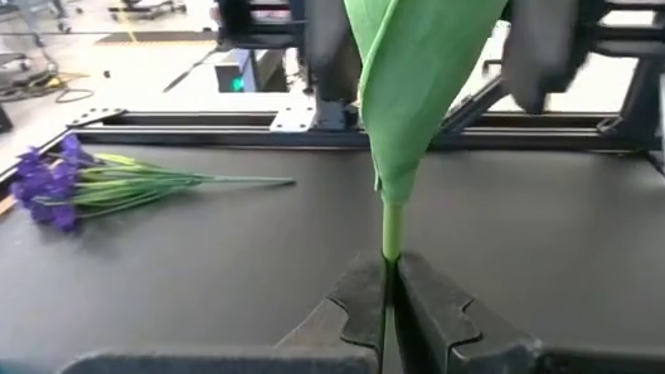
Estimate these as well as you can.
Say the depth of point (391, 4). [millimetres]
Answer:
~74 millimetres
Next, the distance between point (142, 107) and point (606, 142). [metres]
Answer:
~0.648 metres
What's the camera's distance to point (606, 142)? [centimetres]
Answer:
~47.3 centimetres
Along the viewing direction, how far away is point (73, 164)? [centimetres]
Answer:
~44.6 centimetres
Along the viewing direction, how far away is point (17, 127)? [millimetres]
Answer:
~2995 millimetres
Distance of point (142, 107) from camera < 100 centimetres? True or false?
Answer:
true
